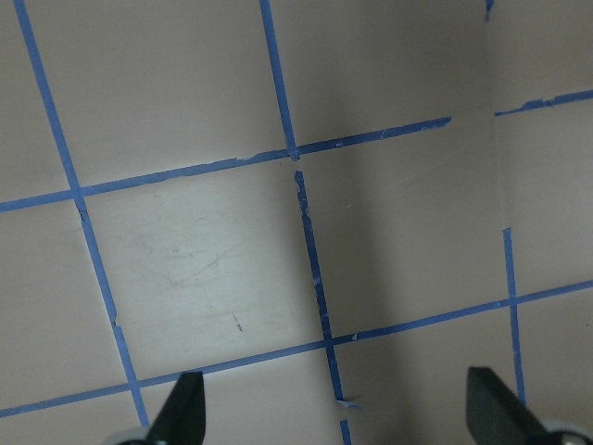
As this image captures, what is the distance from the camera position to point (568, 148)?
515 mm

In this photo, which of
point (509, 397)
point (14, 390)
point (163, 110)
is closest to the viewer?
point (509, 397)

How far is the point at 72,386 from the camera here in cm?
51.0

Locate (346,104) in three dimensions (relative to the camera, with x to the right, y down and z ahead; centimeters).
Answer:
(5.2, -13.3, 47.7)

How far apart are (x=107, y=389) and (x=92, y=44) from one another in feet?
1.28

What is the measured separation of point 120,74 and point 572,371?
2.201ft

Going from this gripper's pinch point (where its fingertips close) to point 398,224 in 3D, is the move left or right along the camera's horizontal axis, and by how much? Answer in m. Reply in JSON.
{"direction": "right", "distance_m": 0.106}

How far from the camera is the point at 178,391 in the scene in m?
0.13

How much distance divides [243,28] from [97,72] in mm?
158

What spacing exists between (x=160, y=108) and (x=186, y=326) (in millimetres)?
250

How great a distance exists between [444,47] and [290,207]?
246 mm

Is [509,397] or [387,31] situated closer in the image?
[509,397]

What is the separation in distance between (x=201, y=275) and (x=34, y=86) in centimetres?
26.3

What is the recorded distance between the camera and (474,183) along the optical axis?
0.51 metres

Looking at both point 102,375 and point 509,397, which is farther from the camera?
point 102,375

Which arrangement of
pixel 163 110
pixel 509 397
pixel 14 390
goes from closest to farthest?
pixel 509 397
pixel 163 110
pixel 14 390

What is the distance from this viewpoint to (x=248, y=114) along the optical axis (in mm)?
469

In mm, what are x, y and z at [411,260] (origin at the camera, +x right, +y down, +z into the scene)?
(137, 45, 522)

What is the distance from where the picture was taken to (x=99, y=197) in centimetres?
47.0

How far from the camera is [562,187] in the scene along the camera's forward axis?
524 millimetres

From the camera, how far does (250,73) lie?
0.46 meters

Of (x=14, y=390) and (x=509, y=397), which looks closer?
(x=509, y=397)

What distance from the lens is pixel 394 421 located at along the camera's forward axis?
0.56m

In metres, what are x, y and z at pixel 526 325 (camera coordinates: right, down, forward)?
(0.295, 0.132, 0.557)

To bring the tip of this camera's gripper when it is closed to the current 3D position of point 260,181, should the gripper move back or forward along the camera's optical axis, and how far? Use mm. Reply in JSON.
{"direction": "forward", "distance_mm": 324}

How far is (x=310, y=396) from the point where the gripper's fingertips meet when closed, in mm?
416

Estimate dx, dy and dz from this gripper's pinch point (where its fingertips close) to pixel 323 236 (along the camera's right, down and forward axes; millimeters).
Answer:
(17, -43, 345)
